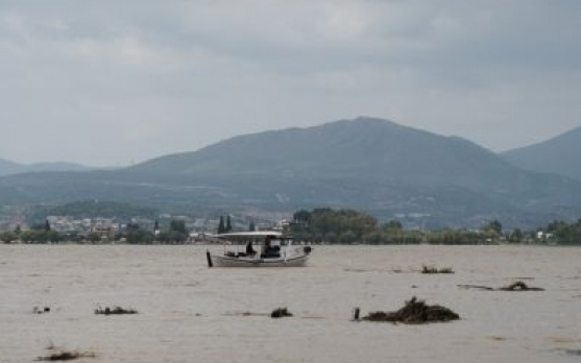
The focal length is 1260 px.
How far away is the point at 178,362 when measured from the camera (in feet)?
135

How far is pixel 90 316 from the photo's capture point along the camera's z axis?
207 feet

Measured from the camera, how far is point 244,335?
52.0m

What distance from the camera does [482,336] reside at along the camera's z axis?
51392 mm

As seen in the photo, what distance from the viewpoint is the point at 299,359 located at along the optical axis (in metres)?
42.4

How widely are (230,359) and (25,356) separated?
6934 millimetres

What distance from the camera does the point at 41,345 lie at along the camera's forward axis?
46479 mm

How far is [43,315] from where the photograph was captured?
64.1 m

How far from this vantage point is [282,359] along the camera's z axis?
139 feet

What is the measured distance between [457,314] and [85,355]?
2552 cm

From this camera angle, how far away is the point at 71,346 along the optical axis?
46.5 metres

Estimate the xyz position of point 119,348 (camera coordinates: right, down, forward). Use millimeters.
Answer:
(-6197, 6065, 45726)

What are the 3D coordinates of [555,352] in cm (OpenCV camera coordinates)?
(931, 599, 4450)

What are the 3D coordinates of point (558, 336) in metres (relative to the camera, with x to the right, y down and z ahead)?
(11.00, 6.36, 51.95)
